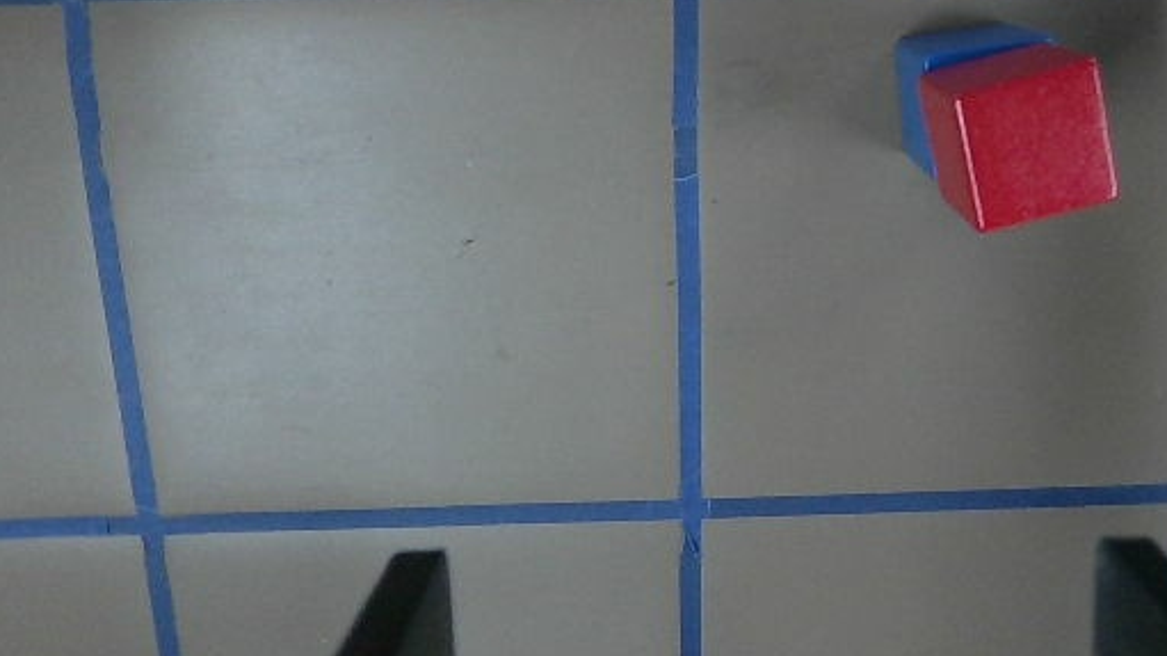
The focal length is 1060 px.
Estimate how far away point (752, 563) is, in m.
0.496
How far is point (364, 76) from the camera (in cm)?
43.5
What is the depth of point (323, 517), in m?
0.484
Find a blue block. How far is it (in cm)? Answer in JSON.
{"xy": [923, 53], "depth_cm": 39.9}
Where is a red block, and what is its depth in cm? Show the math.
Position in the image: (1015, 117)
Endpoints: (935, 154), (1107, 118)
Span in the image = √((1107 - 935)² + (154 - 118)²) = 176 px
Real span ≈ 5.9 cm
Depth = focal length × real span / span in the image = 1060 × 5.9 / 176 = 35.5 cm
